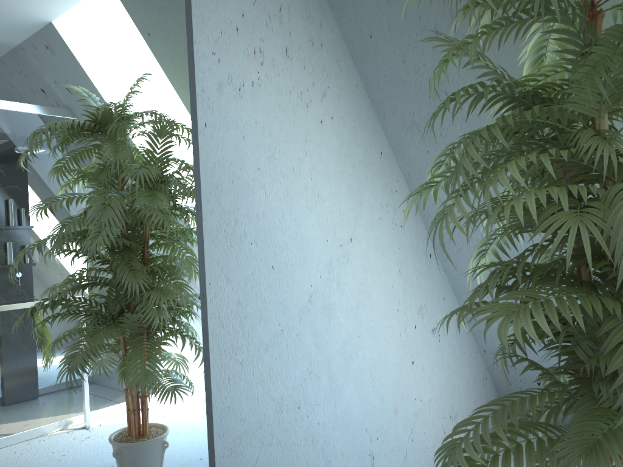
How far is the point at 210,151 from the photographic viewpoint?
5.52 ft

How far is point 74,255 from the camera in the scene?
1364mm

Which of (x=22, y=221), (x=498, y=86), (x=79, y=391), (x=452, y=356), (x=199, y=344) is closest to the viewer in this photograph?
(x=22, y=221)

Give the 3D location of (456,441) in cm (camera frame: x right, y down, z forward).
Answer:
(30, 42, 110)

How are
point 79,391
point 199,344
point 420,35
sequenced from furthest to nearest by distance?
point 420,35 → point 199,344 → point 79,391

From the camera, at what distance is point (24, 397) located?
1261 mm

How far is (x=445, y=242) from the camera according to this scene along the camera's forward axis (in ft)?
8.72

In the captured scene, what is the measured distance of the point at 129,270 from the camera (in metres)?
1.48

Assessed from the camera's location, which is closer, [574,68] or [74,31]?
[574,68]

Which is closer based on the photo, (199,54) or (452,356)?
(199,54)

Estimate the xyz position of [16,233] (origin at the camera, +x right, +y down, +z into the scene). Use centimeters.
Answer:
(-69, 0, 126)

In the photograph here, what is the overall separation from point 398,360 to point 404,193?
769 millimetres

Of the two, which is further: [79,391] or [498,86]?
[498,86]

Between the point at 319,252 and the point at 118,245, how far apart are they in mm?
817

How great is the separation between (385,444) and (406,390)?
0.87 ft

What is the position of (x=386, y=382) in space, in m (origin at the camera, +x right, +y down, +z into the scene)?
(0.33, 0.65, 2.35)

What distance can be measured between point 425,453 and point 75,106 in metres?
2.16

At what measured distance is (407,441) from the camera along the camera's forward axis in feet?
8.09

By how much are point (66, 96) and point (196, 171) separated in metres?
0.43

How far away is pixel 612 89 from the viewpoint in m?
1.17

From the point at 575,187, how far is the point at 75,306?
3.86 ft

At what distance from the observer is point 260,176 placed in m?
1.84

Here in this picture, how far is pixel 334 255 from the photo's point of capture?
6.97 ft
